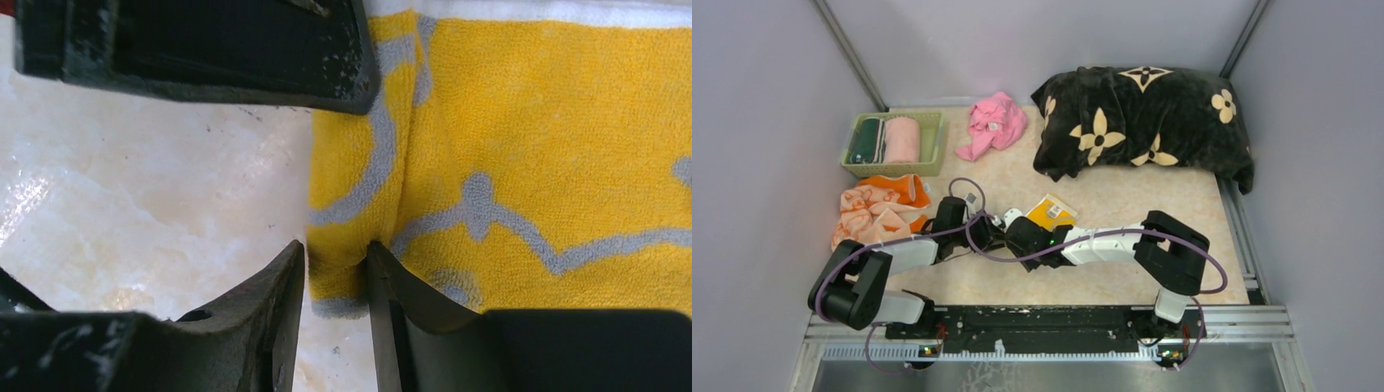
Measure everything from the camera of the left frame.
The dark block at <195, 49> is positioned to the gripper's left.
